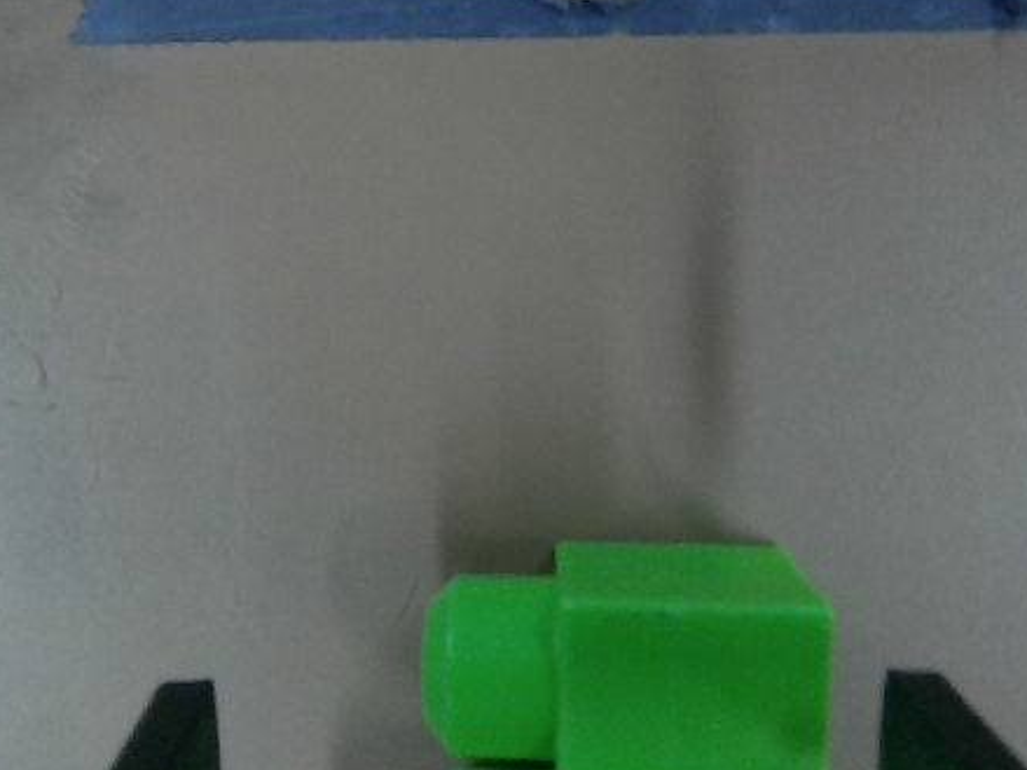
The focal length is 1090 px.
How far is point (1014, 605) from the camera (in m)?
0.183
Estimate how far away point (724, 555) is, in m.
0.176
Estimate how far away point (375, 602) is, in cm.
18.8
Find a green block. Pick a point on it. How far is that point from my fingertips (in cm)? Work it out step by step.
Where the fingertips would meet: pixel (543, 700), depth: about 16.0 cm
Green block: pixel (658, 670), depth: about 15.1 cm
Forward = object depth - fingertip depth = 15.1 - 16.0 = -0.9 cm
Right of the fingertips: about 1.5 cm
Down from the fingertips: about -0.7 cm
Total distance = sqrt(forward^2 + right^2 + down^2) = sqrt((-0.9)^2 + 1.5^2 + (-0.7)^2) = 1.9 cm
